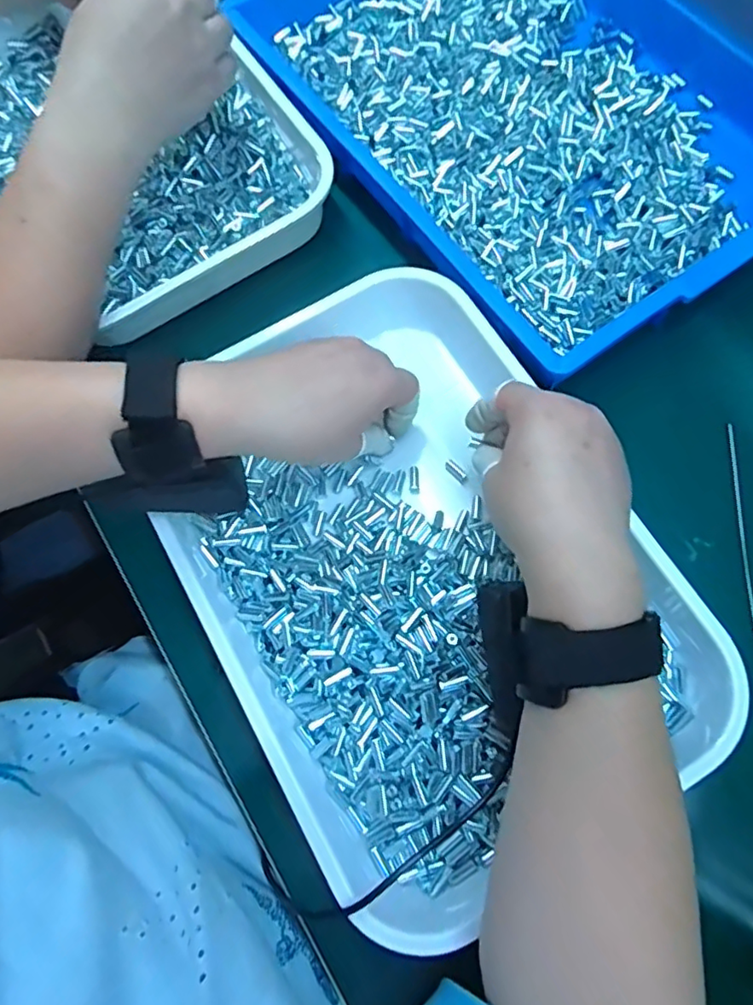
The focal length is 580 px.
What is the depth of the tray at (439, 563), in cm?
34.7
